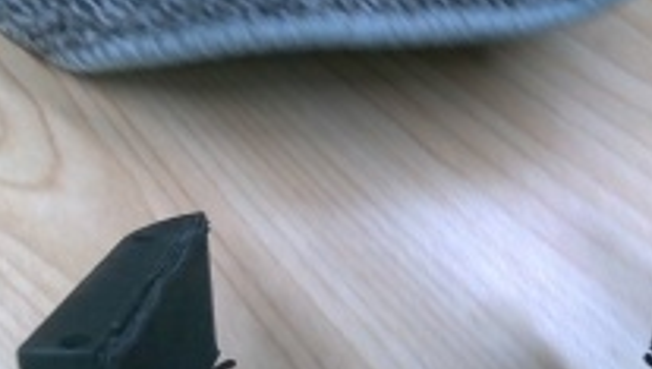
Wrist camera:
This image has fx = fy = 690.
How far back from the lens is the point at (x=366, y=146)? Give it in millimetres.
The z-distance from the camera to the point at (x=366, y=146) is 137 mm.
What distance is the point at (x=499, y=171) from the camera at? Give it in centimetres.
The camera is separated from the point at (x=499, y=171) by 13.5 cm.
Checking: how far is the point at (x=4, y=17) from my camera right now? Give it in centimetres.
Measured from the camera, the point at (x=4, y=17) is 13.6 cm away.
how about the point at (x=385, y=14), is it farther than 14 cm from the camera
no
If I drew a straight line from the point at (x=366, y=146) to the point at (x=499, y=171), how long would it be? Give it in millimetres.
From the point at (x=366, y=146) to the point at (x=499, y=171) it is 27 mm.
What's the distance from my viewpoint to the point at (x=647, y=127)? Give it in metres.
The point at (x=647, y=127) sits 0.141 m from the camera.
